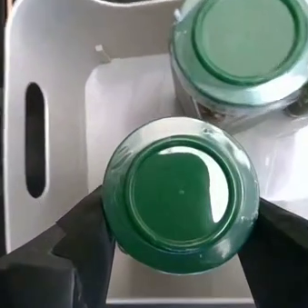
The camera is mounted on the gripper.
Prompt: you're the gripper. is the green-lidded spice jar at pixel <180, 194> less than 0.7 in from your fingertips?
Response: no

